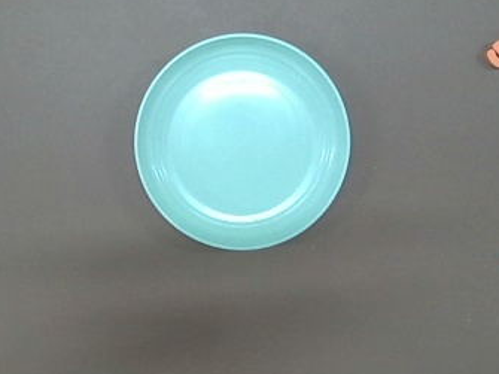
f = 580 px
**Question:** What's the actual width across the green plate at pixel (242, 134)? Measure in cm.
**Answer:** 19.5

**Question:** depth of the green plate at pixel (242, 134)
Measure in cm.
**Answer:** 54.4

